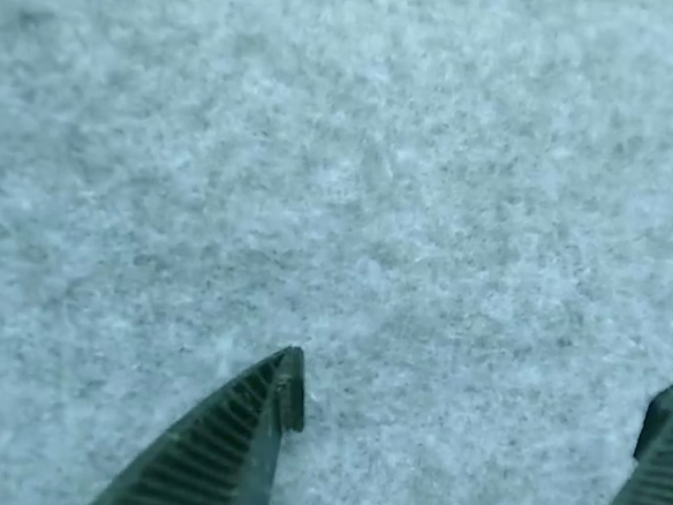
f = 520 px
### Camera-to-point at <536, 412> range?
12.8 cm.

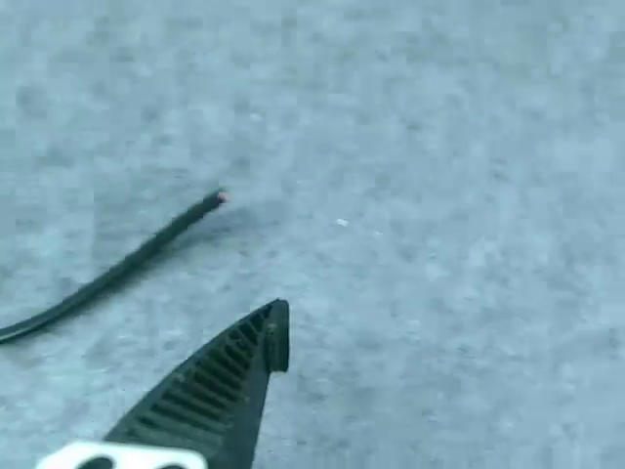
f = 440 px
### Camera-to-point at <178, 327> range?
13.9 cm.

